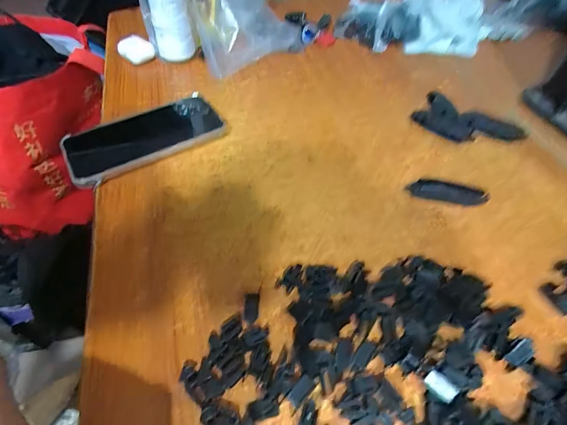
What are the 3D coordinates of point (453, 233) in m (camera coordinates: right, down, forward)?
(0.160, 0.020, 0.313)

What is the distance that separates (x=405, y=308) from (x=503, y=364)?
73mm

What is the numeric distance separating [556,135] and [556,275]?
227 mm

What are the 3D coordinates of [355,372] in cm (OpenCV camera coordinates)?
(5.0, 11.2, 23.2)

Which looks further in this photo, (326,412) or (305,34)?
(305,34)

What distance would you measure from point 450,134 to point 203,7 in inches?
14.62

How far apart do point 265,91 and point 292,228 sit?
23.3 centimetres

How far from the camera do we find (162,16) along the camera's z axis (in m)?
0.41

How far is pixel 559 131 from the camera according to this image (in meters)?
0.42

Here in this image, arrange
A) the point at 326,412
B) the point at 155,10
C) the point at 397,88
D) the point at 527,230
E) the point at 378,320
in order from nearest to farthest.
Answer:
the point at 326,412 → the point at 378,320 → the point at 527,230 → the point at 155,10 → the point at 397,88

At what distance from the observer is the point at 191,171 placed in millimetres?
350

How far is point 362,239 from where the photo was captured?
302mm

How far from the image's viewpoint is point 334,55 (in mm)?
525

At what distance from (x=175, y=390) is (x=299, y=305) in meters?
0.10

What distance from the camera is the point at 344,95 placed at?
451mm

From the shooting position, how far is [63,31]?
0.59m

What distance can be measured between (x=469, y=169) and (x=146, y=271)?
34.3 centimetres

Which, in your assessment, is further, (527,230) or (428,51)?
(428,51)

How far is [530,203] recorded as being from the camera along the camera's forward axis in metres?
0.34

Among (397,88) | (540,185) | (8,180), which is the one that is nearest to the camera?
(540,185)

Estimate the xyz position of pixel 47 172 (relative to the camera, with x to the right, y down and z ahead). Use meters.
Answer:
(-0.389, -0.066, 0.549)

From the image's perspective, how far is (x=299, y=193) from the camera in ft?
1.10
